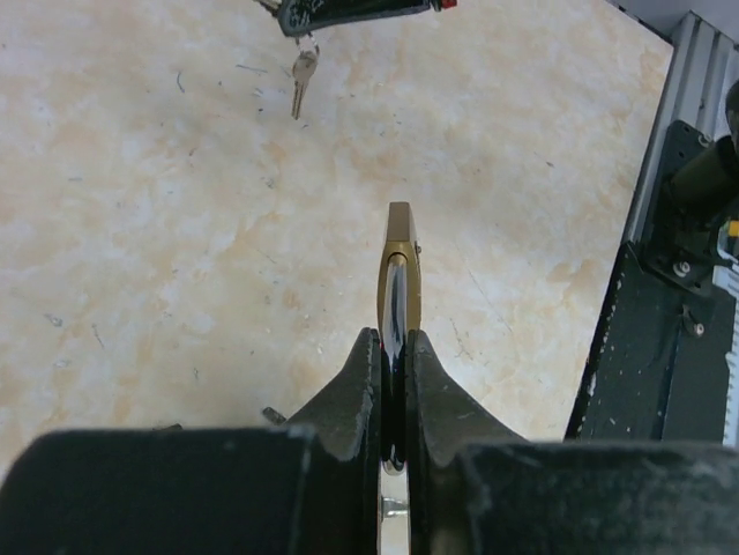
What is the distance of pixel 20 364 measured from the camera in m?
0.270

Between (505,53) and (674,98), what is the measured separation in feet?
0.681

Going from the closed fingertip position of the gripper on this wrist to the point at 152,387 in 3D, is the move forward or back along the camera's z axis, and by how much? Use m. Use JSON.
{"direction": "forward", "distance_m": 0.133}

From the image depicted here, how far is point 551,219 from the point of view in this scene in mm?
409

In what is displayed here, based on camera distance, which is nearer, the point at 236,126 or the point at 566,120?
the point at 236,126

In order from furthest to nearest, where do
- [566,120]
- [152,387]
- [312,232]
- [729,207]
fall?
1. [566,120]
2. [729,207]
3. [312,232]
4. [152,387]

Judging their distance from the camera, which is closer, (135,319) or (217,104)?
(135,319)

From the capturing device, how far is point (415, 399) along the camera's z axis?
92mm

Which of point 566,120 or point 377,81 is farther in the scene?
point 566,120

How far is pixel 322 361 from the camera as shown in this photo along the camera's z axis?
313 mm

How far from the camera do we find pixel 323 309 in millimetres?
326

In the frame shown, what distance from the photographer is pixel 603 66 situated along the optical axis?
51.3 cm

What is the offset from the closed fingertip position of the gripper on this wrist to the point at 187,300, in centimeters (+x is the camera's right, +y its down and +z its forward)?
(-11.7, -0.6, 15.7)

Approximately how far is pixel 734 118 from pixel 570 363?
0.766ft

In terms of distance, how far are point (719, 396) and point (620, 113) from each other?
0.931ft

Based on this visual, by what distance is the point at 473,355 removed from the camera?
13.46 inches

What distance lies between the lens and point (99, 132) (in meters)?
0.333

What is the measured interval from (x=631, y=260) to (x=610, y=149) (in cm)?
12.0

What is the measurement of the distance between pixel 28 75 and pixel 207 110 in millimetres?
111

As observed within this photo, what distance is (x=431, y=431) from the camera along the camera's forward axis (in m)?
0.075

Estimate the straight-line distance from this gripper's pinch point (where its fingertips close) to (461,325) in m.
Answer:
0.208

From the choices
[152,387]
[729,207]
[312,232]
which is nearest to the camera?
[152,387]

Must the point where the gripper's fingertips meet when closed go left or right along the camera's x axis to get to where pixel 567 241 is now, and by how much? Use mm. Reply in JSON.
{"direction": "right", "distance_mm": 156}

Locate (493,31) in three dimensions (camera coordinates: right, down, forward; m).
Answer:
(0.122, -0.242, 0.483)

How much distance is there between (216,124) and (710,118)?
0.516 metres

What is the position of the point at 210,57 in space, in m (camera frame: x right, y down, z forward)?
(-0.119, -0.166, 0.380)

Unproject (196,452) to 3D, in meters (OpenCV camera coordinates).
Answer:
(-0.012, 0.012, 0.034)
